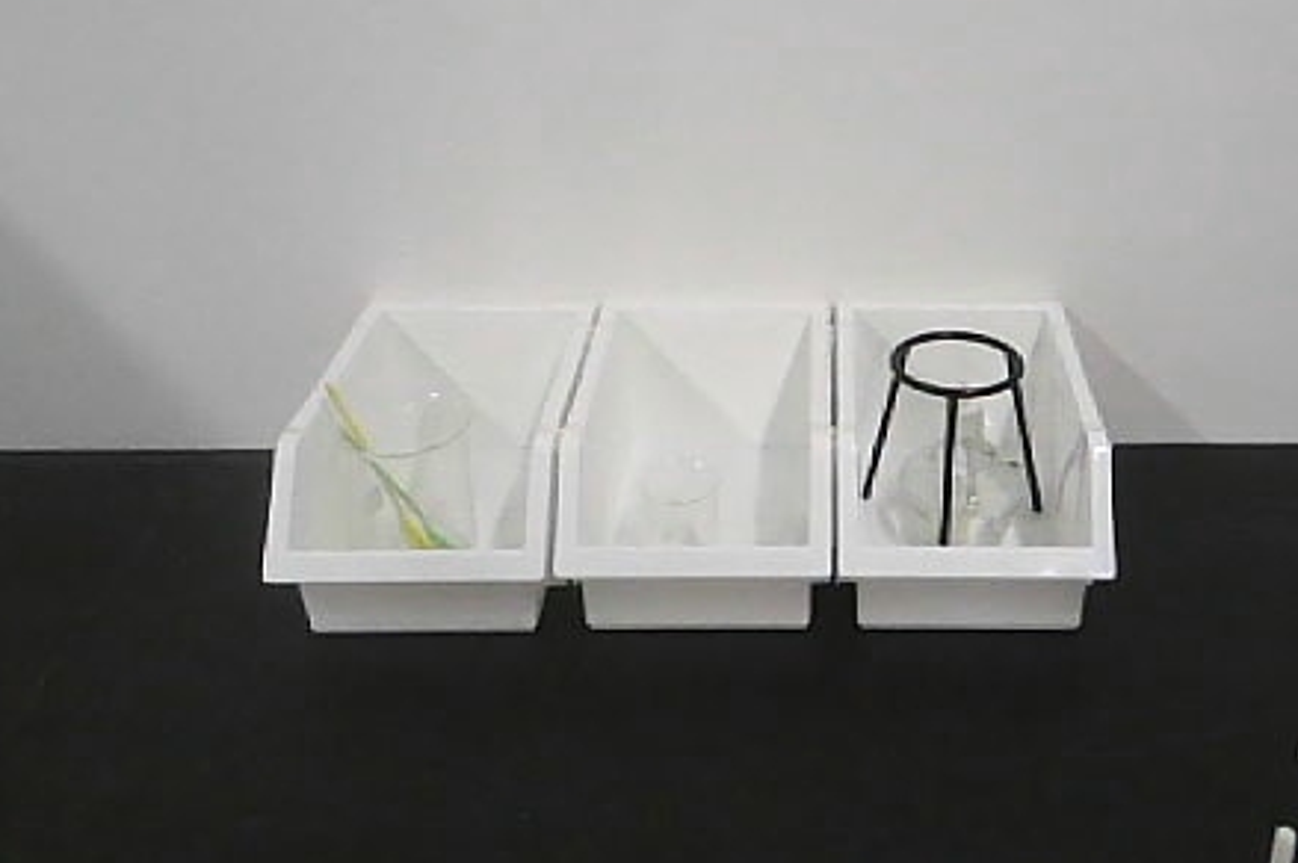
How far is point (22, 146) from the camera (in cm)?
94.2
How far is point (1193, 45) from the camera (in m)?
0.917
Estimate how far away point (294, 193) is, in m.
0.960
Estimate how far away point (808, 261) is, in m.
0.978
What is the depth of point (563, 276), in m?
0.980
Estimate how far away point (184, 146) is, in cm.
95.1
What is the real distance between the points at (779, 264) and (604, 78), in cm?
16.9
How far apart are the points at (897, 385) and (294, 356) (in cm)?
41.8
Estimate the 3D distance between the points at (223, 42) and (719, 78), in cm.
31.6
